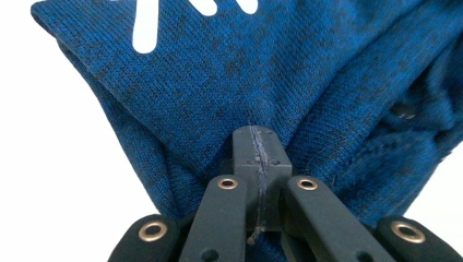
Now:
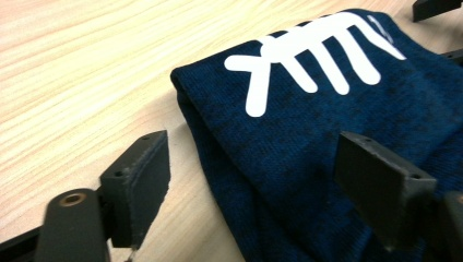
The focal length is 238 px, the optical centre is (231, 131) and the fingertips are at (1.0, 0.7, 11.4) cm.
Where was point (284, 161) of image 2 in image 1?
[180, 102]
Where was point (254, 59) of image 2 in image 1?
out of view
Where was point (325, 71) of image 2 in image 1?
out of view
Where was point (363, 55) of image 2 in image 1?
out of view
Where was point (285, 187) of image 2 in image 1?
[186, 131]
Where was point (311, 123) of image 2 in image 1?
[211, 54]
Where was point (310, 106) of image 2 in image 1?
[209, 32]
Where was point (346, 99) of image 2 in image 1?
[254, 19]
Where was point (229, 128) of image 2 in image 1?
[114, 71]
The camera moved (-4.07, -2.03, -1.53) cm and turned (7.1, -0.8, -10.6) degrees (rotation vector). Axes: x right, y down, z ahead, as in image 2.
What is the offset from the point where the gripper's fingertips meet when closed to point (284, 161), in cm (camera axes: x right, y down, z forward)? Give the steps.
In image 1: (180, 102)
Lens distortion: small
Corrected for the turn = (180, 102) rotated by (-7.1, 0.8, 10.6) degrees = (187, 123)
Shift in x = 187 - 284 = -97 px
Pixels from centre = 187 - 231 = -44 px
Depth = (focal length * move right - pixels from centre * move ahead) / shift = (238 * (-4.07) - (-44) * (-1.53)) / (-97) = (-968.66 - 67.32) / (-97) = -1035.98 / (-97) = 10.7 cm
Right of the camera = (x - centre x) * depth / focal length = (284 - 231) * 10.7 / 238 = 2.4 cm
Down from the camera = (y - centre y) * depth / focal length = (161 - 131) * 10.7 / 238 = 1.3 cm
From the fingertips = (right, down, depth) - fingertips = (2.4, 1.3, 10.7) - (1.0, 0.7, 11.4) = (1.4, 0.6, -0.7) cm
Would closing now pinch that exact spot? yes
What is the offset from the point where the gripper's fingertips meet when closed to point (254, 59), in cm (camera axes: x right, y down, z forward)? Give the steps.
In image 1: out of view, so can't triangulate
Depth: about 12.7 cm
Right of the camera = (x - centre x) * depth / focal length = (254 - 231) * 12.7 / 238 = 1.2 cm
Down from the camera = (y - centre y) * depth / focal length = (59 - 131) * 12.7 / 238 = -3.8 cm
From the fingertips = (right, down, depth) - fingertips = (1.2, -3.8, 12.7) - (1.0, 0.7, 11.4) = (0.2, -4.5, 1.3) cm
Would closing now pinch that exact spot? no
